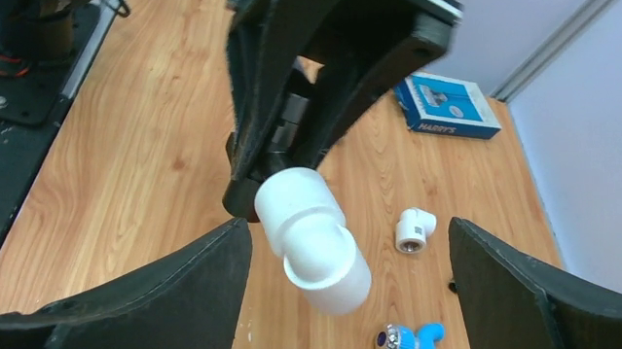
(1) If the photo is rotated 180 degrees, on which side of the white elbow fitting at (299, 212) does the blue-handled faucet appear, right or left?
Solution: Left
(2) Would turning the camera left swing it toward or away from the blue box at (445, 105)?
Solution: Away from
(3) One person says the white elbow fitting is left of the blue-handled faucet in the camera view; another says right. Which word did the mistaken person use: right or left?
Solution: Right
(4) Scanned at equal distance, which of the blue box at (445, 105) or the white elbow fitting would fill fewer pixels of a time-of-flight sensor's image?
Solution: The white elbow fitting
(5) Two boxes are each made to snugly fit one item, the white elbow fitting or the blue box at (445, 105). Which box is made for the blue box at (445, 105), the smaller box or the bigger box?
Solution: The bigger box
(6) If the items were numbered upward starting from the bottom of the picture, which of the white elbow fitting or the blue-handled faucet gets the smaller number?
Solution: The blue-handled faucet
